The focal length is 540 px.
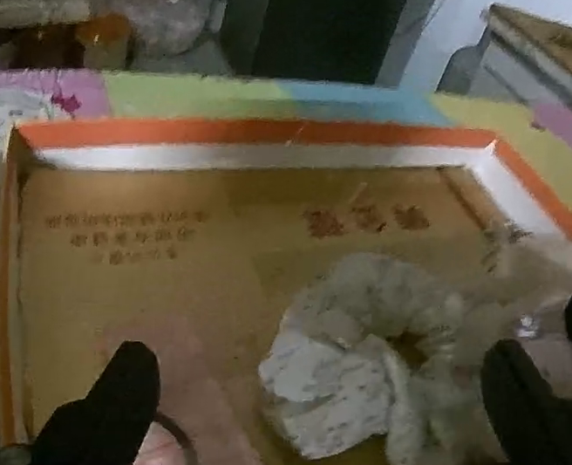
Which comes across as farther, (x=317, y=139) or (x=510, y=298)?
(x=317, y=139)

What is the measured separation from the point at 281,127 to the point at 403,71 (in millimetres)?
2156

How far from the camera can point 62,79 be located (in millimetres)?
317

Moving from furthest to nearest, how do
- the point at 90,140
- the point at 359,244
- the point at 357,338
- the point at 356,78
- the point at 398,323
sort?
the point at 356,78
the point at 359,244
the point at 90,140
the point at 398,323
the point at 357,338

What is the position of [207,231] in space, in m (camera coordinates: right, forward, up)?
(-0.036, 0.245, 0.000)

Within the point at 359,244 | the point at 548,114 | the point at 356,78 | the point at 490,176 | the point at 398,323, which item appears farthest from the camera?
the point at 356,78

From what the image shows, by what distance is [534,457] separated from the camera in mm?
75

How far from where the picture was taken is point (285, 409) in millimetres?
175

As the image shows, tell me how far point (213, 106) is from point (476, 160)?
17.9cm

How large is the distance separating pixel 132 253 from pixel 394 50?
2176 millimetres

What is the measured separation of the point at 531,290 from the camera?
0.196 m

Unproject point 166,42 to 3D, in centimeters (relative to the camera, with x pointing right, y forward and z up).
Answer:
(-22.5, 92.7, 34.6)

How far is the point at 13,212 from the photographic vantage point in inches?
8.05

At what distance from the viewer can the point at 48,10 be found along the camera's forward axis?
75.7cm

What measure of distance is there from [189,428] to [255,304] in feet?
0.243

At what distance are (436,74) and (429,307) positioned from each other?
6.769 feet

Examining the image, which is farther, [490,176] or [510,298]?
[490,176]

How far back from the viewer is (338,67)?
6.952ft

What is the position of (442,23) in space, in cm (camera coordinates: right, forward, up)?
(63.0, 199.6, 85.0)

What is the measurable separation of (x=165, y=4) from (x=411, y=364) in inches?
33.42

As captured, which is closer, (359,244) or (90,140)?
(90,140)

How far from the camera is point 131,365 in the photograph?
10.1 centimetres

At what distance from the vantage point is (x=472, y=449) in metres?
0.171
